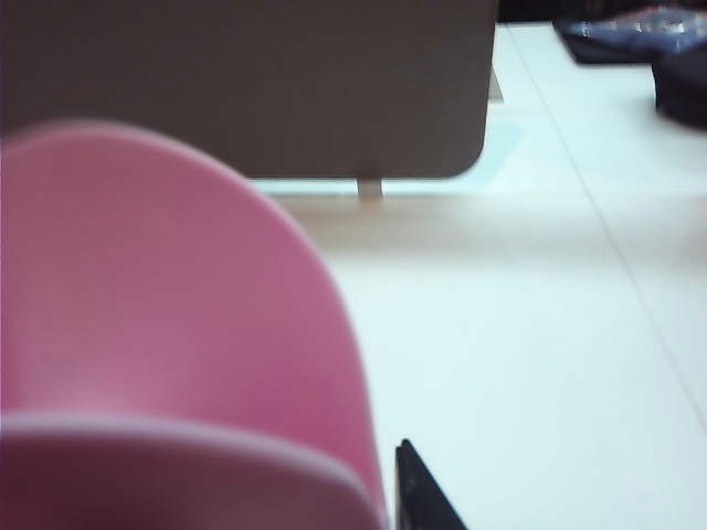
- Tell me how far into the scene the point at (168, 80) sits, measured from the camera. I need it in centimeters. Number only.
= 42.8
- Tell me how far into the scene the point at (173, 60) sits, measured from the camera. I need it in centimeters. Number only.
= 41.7
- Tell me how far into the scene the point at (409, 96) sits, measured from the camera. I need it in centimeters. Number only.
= 41.2
